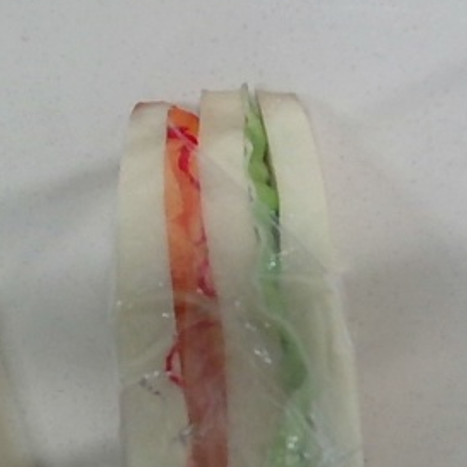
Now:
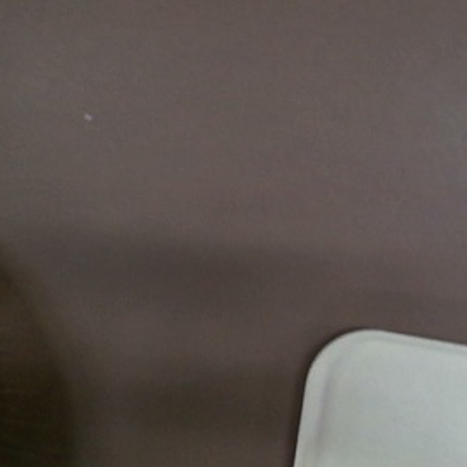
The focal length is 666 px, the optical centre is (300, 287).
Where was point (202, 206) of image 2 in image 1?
out of view
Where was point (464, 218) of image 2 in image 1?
out of view
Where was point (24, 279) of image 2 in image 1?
out of view
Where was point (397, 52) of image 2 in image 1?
out of view
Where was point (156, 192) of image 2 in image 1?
out of view
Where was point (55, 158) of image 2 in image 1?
out of view
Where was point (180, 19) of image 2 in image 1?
out of view
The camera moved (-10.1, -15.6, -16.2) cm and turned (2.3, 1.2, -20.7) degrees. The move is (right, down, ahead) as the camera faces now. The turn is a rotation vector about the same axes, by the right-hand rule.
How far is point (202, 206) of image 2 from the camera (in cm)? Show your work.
In image 1: out of view, so can't triangulate
Depth by eye ≈ 34.9 cm
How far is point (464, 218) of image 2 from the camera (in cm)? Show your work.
In image 1: out of view, so can't triangulate
Depth by eye ≈ 33.1 cm
